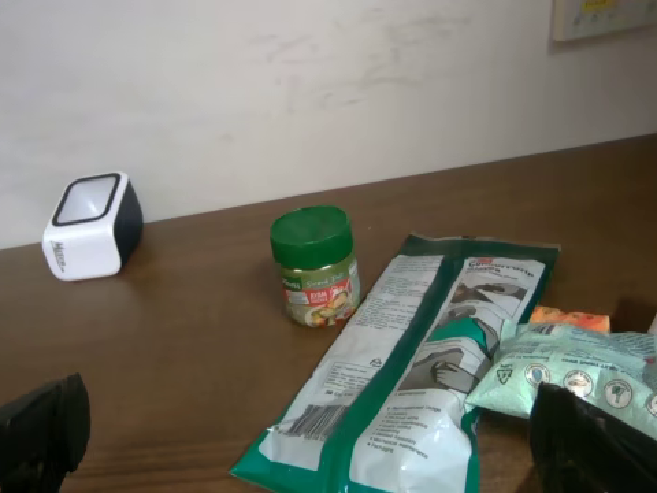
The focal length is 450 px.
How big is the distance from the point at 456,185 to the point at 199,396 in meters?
0.41

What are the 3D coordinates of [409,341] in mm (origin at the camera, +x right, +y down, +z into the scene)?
(56, 67, 316)

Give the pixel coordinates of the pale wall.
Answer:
[274, 95]

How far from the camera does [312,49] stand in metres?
0.54

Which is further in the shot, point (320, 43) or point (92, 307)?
point (320, 43)

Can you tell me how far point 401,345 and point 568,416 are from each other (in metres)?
0.24

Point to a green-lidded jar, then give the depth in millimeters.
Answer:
(314, 267), 339 millimeters

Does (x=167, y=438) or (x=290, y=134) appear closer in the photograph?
(x=167, y=438)

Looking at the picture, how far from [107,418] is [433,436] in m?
0.24

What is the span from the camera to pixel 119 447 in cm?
29.5

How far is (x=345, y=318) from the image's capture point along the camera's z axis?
14.71 inches

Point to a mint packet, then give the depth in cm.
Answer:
[611, 377], 21.5 cm

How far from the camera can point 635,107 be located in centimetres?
61.6

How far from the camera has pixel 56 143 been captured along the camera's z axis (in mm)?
564

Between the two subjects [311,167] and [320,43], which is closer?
[320,43]

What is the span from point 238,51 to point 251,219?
0.21m

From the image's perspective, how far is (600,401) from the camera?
0.688 feet

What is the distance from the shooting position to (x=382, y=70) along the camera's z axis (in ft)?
1.84

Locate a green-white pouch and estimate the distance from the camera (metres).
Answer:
(397, 369), 0.291 metres

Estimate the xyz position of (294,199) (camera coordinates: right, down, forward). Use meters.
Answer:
(-0.048, -0.066, 0.621)

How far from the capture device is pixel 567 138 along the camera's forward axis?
0.63m
